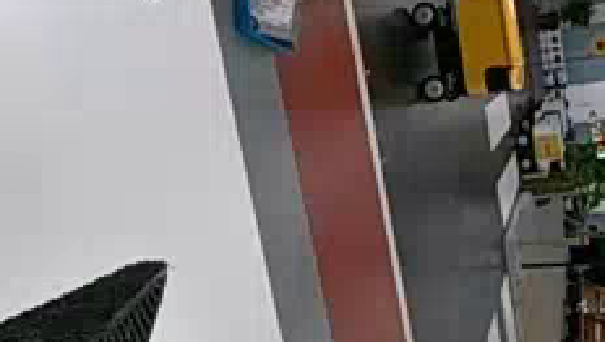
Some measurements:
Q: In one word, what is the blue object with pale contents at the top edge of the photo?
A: Container
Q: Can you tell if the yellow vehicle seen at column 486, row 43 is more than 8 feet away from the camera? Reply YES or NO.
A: YES
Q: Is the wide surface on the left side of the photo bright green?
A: No, it is white.
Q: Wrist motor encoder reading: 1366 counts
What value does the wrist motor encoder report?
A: 1366 counts
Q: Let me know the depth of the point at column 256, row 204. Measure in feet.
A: 6.9
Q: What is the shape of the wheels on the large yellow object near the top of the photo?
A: The wheels are round.
